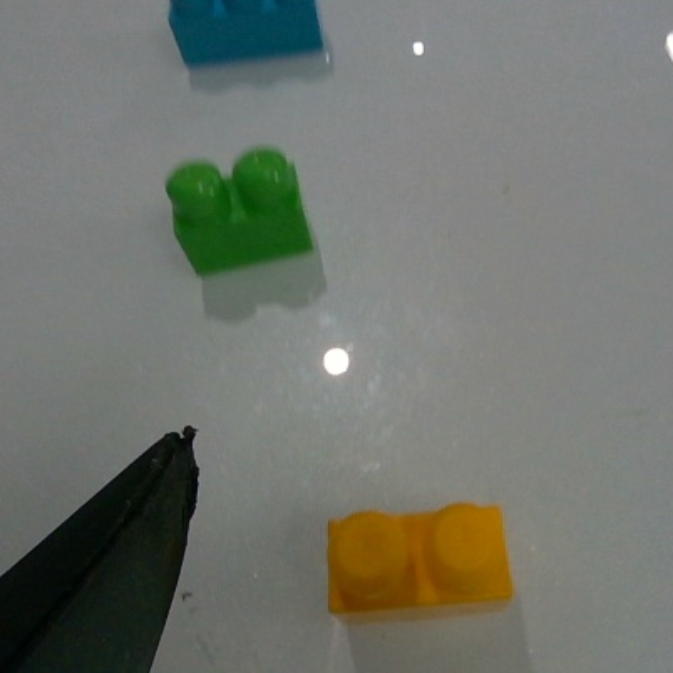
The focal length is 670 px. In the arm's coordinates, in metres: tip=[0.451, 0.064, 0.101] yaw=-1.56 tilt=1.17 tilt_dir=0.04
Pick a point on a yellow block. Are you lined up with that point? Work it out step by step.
Yellow block: pixel (421, 556)
Spot straight below the gripper: (431, 614)
Gap right in the image ≈ -0.003 m
Gap up in the image ≈ 0.015 m
Image right, in the arm's axes = (cos(yaw), sin(yaw)) = (cos(-1.56), sin(-1.56)) = (0.011, -1.000)
Image up, in the arm's axes = (-sin(yaw), cos(yaw)) = (1.000, 0.011)
Move = gap right × image right + gap up × image up = -0.003 × (0.011, -1.000) + 0.015 × (1.000, 0.011) = (0.015, 0.003) m
Target = tip + move = (0.451, 0.064) + (0.015, 0.003) = (0.466, 0.067) m
Length of the move = √(0.015² + 0.003²) = 0.015 m
Lined up (within 0.02 m)? 0.015 < 0.02, so yes
